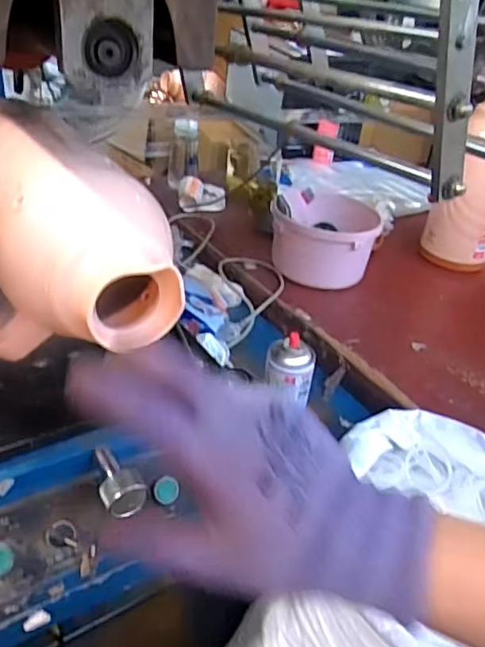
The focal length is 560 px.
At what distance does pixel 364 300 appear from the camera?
103.2 cm

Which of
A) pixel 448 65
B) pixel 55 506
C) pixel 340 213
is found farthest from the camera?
pixel 340 213

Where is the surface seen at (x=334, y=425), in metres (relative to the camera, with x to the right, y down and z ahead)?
(0.140, 0.155, 0.849)

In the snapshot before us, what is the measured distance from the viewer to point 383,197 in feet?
4.47

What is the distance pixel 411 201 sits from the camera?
1323 millimetres

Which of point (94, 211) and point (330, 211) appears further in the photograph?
point (330, 211)

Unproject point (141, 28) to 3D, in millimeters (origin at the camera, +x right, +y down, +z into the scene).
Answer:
(-61, -180, 340)

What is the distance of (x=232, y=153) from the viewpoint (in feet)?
4.09

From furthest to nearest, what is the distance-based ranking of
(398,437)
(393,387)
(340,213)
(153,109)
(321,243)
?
1. (153,109)
2. (340,213)
3. (321,243)
4. (393,387)
5. (398,437)

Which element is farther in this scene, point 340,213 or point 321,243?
point 340,213

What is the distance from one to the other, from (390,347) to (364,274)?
0.19 metres

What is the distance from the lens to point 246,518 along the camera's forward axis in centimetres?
25.0

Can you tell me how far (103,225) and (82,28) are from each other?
0.415 feet

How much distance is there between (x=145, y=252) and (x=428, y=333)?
74.1 cm

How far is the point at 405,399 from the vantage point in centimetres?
83.3

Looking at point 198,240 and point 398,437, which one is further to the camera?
point 198,240

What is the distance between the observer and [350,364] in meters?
0.90

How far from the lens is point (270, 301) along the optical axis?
1004 mm

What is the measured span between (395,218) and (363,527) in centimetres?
113.9

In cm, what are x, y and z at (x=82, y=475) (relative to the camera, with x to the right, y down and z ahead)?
(-16.6, 15.7, 58.1)

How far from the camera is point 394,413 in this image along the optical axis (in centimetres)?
75.4

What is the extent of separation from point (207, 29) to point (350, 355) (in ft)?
1.99

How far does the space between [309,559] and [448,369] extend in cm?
73.5
